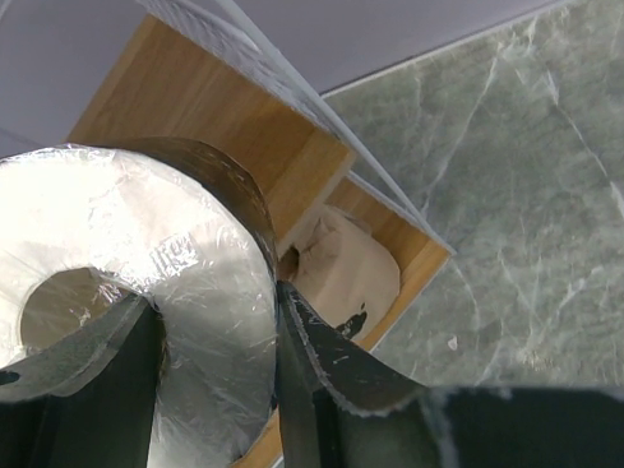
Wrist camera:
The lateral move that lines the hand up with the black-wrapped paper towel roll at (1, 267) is 0.054 m left.
